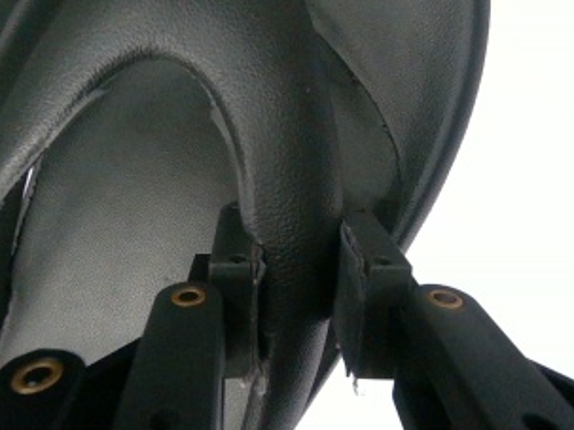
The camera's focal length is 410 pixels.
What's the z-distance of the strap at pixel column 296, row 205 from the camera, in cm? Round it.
Around 9 cm.

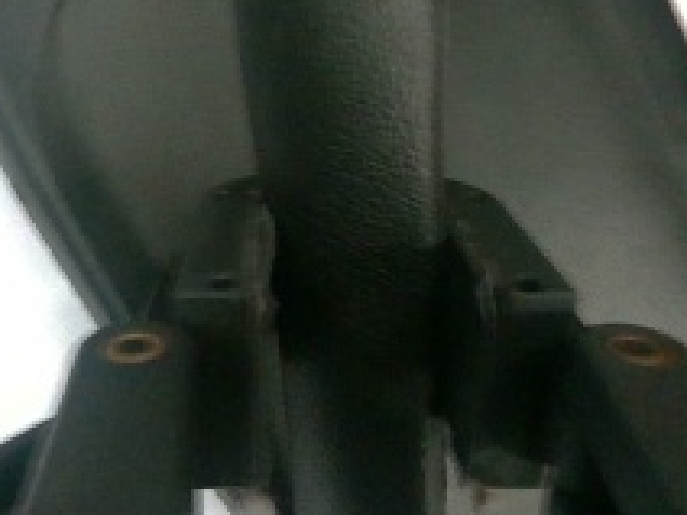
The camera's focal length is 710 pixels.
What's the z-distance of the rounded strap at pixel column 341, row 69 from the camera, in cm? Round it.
Around 9 cm.

